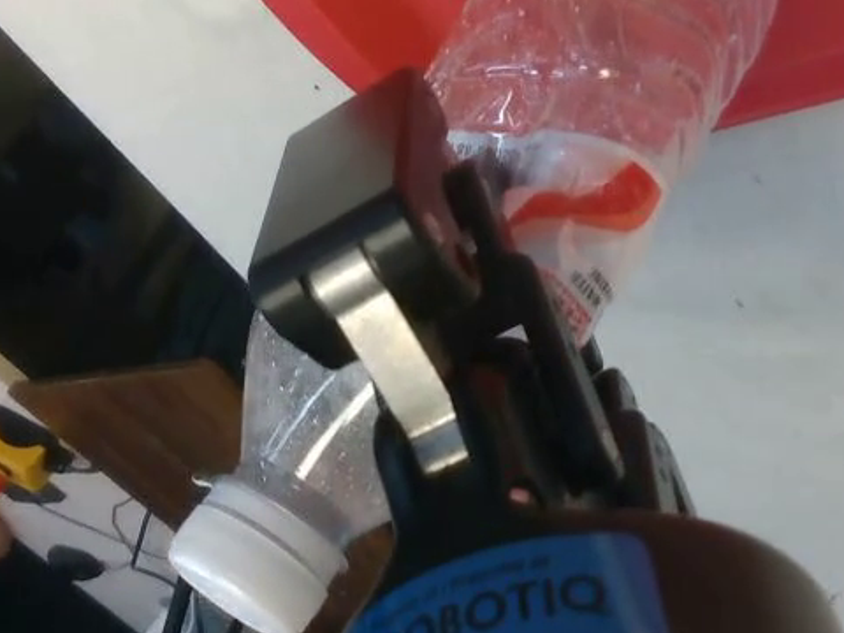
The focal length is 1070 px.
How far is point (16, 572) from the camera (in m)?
2.047
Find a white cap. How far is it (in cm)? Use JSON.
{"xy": [245, 552], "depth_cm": 29.3}
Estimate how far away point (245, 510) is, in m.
0.296
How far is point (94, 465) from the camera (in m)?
1.213
